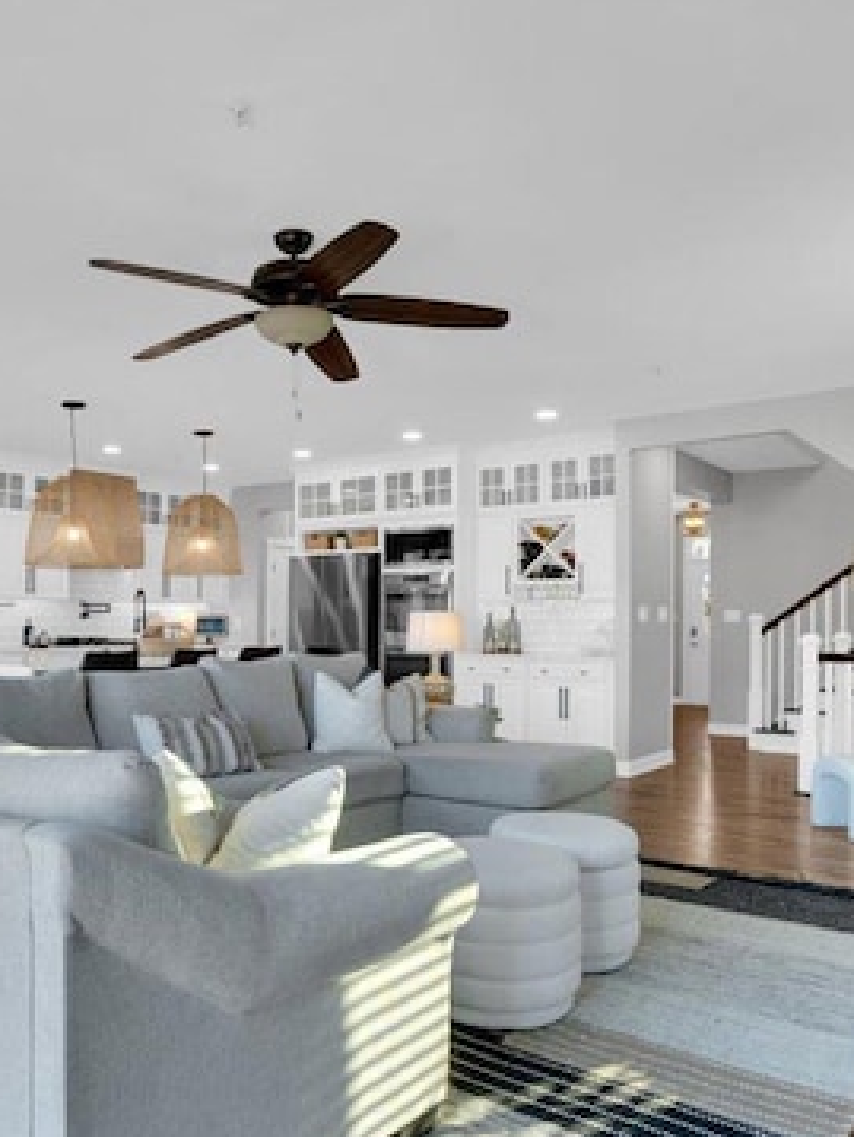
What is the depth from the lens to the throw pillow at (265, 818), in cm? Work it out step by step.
Edge pixels: (150, 759), (348, 780)
Actual size parallel to the image plane ~ 39.8 cm
Size in pixels = sqrt((348 - 150)**2 + (780 - 759)**2) = 199 px
Focal length ~ 960 px
Depth = focal length * actual size / size in pixels = 960 * 39.8 / 199 = 192.0 cm
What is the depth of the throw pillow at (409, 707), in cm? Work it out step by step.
Edge pixels: (403, 678), (411, 745)
Actual size parallel to the image plane ~ 33.5 cm
Size in pixels = sqrt((411 - 403)**2 + (745 - 678)**2) = 67 px
Depth = focal length * actual size / size in pixels = 960 * 33.5 / 67 = 480.0 cm
